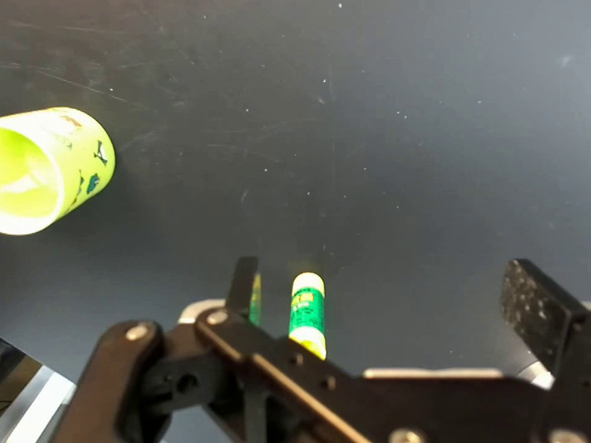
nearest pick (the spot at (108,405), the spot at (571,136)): the spot at (108,405)
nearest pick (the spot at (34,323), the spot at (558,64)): the spot at (558,64)
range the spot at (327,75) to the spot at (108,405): 0.346 meters
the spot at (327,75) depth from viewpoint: 0.385 meters
